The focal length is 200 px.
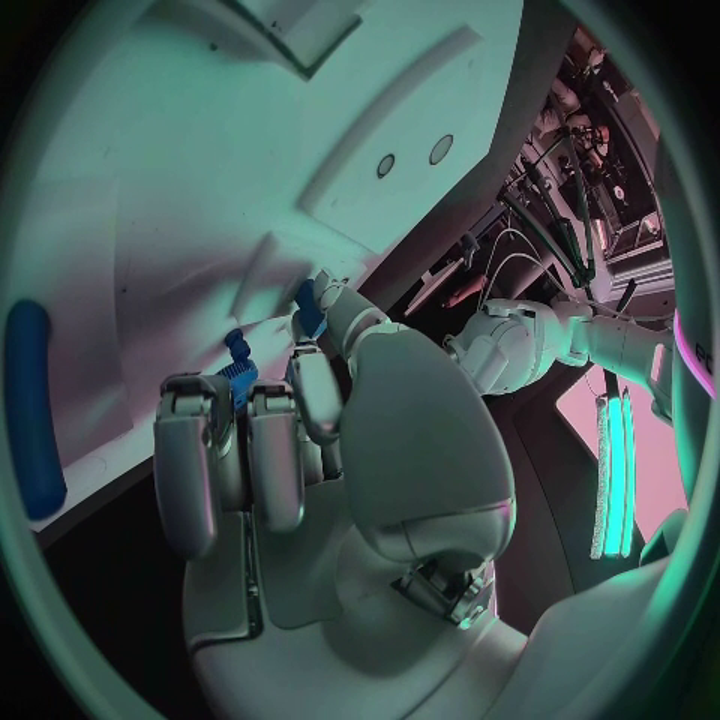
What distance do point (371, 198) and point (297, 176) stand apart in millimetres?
48

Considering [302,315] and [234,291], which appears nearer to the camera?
[234,291]

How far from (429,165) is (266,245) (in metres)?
0.11

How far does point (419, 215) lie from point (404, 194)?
63 mm

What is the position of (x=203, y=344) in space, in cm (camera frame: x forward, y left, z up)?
(10.5, 9.4, 0.8)

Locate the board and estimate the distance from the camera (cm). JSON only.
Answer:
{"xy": [227, 180], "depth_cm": 5.0}

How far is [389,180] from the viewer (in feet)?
0.32

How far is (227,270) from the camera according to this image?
81 millimetres

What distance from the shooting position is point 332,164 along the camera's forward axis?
0.07m

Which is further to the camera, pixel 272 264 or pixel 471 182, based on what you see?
pixel 471 182

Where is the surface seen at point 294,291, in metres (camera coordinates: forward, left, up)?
(0.131, 0.041, 0.037)

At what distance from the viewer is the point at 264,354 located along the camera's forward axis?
19.2 cm

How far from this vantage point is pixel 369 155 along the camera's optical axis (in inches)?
2.92

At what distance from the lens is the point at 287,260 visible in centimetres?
10.2

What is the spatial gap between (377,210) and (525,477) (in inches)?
88.69

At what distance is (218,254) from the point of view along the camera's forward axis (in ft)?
0.23

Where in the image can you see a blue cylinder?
(30,407)

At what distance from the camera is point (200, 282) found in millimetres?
73

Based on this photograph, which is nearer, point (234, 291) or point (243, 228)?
point (243, 228)
